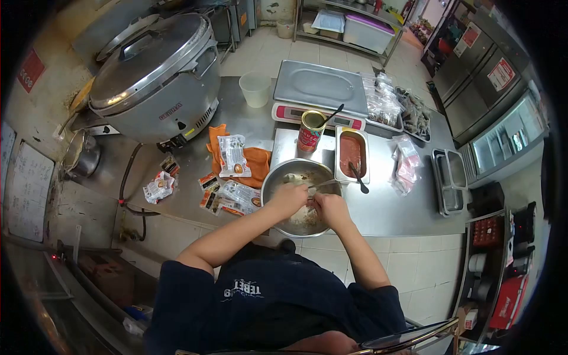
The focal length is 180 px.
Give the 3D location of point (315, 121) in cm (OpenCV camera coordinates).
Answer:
(10.7, -16.0, 48.6)

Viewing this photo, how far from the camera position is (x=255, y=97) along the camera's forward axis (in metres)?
0.685

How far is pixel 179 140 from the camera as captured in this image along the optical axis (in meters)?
0.589

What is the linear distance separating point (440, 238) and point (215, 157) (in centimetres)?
205.1

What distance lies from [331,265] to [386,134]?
815 millimetres

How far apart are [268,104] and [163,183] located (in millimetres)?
528

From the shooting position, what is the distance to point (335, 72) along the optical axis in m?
0.588

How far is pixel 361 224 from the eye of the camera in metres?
0.561

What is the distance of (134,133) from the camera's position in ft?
1.569

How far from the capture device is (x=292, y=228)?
0.506 m

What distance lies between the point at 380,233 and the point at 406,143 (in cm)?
36.5

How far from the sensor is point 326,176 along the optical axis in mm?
520

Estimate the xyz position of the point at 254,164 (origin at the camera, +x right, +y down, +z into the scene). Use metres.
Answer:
(-0.080, -0.050, 0.630)

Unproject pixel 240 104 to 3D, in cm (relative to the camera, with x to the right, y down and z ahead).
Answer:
(-15.9, -31.8, 73.0)

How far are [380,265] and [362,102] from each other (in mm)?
519

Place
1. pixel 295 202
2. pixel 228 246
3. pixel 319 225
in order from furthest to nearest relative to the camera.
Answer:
pixel 319 225 > pixel 295 202 > pixel 228 246

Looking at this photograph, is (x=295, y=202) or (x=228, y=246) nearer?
(x=228, y=246)

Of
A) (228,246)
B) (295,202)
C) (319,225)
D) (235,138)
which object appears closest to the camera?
(228,246)

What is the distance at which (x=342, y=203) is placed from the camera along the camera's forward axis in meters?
0.413

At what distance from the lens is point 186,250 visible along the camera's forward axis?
1.053 feet

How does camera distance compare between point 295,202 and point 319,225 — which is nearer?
point 295,202

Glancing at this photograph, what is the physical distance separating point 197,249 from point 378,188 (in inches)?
23.50

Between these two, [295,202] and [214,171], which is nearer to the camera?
[295,202]
